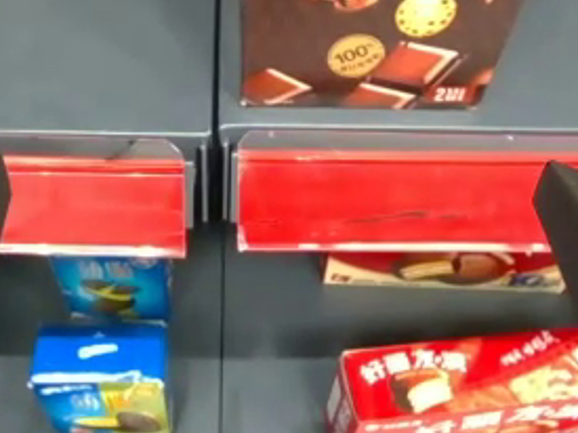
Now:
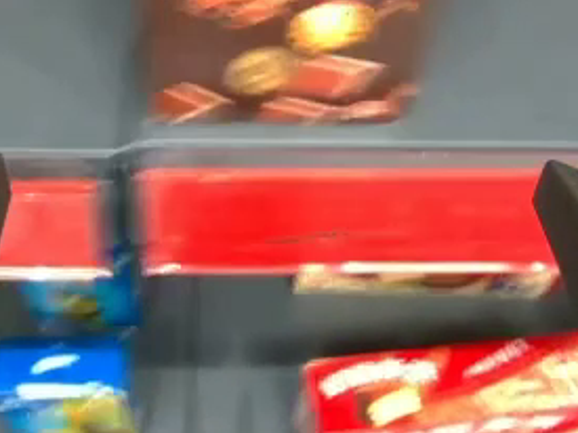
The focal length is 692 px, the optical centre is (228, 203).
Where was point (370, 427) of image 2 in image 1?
[407, 415]
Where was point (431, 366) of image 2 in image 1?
[461, 357]
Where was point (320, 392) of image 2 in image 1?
[360, 378]
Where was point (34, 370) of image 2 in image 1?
[79, 357]
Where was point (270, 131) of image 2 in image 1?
[355, 115]
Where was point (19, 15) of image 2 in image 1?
[99, 4]
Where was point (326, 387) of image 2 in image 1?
[366, 374]
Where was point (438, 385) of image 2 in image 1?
[467, 376]
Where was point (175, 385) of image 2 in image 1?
[207, 374]
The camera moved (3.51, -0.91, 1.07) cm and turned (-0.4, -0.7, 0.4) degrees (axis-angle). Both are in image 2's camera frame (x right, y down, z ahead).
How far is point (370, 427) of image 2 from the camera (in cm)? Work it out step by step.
In image 1: (407, 415)
Lens distortion: small
Corrected for the turn = (407, 415) rotated by (0.4, 0.7, -0.4) degrees = (417, 409)
Shift in x = 417 - 370 = 47 px
Pixels from centre = 417 - 228 = 189 px
Depth = (focal length × move right - pixels from centre × move ahead) / shift = (692 × 3.51 - 189 × 1.07) / 47 = (2428.92 - 202.23) / 47 = 2226.69 / 47 = 47.4 cm
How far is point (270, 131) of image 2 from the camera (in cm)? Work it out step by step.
In image 1: (355, 115)
Lens distortion: small
Corrected for the turn = (355, 115) rotated by (0.4, 0.7, -0.4) degrees = (363, 109)
Shift in x = 363 - 270 = 93 px
Pixels from centre = 363 - 228 = 135 px
Depth = (focal length × move right - pixels from centre × move ahead) / shift = (692 × 3.51 - 135 × 1.07) / 93 = (2428.92 - 144.45) / 93 = 2284.47 / 93 = 24.6 cm
